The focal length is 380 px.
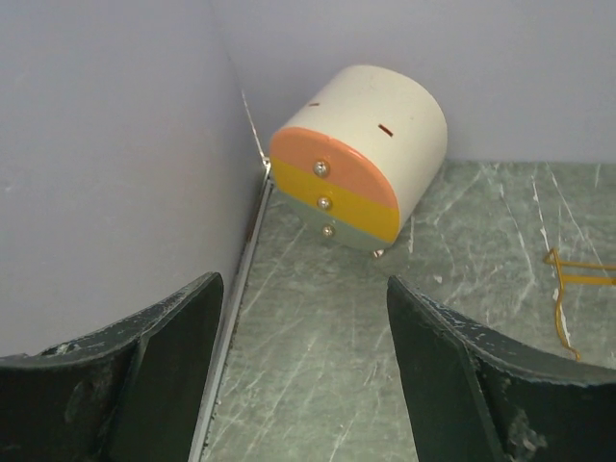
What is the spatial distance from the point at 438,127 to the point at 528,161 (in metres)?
0.310

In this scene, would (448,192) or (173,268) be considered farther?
(448,192)

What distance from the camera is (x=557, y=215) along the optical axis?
0.658 meters

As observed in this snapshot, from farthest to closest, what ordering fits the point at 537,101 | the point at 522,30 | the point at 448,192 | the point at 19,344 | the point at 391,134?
1. the point at 448,192
2. the point at 537,101
3. the point at 522,30
4. the point at 391,134
5. the point at 19,344

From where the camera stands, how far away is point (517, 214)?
67.0 centimetres

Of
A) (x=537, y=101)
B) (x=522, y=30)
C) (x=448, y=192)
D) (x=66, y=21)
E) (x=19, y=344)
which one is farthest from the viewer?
(x=448, y=192)

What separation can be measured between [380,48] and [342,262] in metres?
0.352

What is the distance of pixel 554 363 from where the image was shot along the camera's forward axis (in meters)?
0.069

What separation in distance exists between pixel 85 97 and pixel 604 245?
2.492 feet

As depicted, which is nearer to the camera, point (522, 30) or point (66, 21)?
point (66, 21)

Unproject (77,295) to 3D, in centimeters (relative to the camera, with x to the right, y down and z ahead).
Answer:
(-20.8, 5.6, 33.8)

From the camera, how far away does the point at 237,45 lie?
2.005ft

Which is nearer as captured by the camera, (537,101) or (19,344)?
(19,344)

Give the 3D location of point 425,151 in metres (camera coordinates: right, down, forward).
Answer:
(0.166, -0.115, 0.527)

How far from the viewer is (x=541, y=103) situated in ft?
2.057

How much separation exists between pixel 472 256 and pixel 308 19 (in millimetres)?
460

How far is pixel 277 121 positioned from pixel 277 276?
0.306 meters

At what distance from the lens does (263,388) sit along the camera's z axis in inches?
22.22

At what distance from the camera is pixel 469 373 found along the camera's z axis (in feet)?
0.250

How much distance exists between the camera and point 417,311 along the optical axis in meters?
0.112

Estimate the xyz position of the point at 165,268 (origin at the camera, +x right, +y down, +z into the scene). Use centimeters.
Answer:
(-17.8, 4.3, 47.3)

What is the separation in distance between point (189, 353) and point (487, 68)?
0.642 meters

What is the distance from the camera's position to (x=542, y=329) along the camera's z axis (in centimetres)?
55.8
